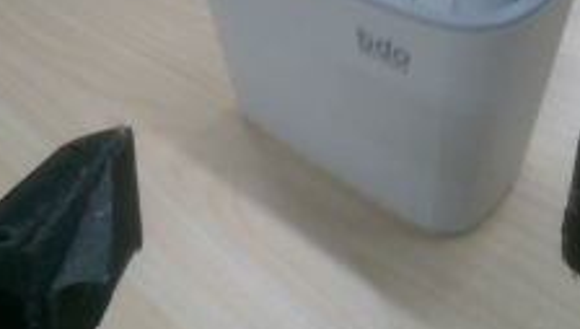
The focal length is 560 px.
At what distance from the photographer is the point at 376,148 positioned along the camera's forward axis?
21.7 cm

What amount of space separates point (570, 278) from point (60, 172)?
0.205 metres

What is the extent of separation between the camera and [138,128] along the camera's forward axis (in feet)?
0.993

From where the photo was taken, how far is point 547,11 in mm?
162

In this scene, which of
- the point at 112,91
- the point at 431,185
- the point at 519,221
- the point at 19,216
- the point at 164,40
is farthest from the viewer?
the point at 164,40

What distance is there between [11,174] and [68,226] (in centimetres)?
24.7

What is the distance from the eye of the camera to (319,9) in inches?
7.26

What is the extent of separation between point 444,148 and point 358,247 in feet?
0.224

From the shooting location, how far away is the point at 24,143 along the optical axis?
1.003ft

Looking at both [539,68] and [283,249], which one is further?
[283,249]

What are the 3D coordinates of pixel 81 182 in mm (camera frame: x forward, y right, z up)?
(78, -29, -2)

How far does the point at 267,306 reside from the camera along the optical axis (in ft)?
0.754

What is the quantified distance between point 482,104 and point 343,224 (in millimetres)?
96

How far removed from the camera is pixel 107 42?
0.356m

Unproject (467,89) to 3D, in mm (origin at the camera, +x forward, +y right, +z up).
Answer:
(167, 54, 23)

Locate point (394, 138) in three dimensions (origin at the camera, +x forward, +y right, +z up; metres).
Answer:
(0.204, 0.038, 0.010)

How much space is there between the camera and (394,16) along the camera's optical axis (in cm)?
16.2

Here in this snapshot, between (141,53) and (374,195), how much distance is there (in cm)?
18.2

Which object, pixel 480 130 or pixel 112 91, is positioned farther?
pixel 112 91

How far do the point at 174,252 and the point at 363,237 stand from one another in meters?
0.083

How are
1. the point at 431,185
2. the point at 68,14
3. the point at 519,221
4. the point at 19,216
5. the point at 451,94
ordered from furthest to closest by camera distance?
the point at 68,14
the point at 519,221
the point at 431,185
the point at 451,94
the point at 19,216

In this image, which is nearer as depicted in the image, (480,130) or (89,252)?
(89,252)

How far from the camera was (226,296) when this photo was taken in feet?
0.770
